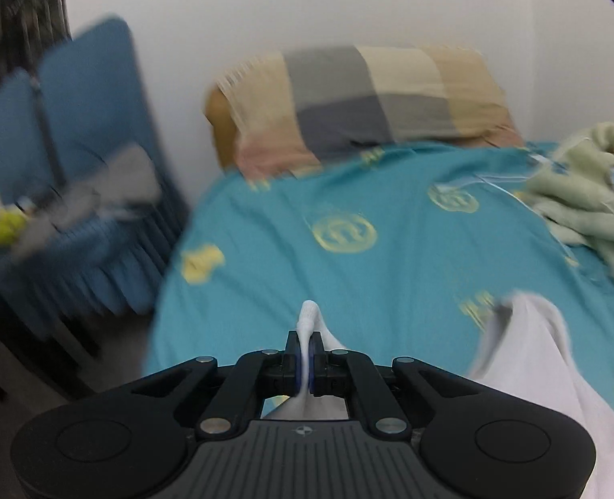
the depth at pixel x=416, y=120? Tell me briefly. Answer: Close to 0.518 m.
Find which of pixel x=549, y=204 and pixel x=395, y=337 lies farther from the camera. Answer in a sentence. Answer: Pixel x=549, y=204 is further away.
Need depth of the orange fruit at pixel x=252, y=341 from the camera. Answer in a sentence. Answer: This photo doesn't show any orange fruit.
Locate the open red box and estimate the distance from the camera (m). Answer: This photo doesn't show any open red box.
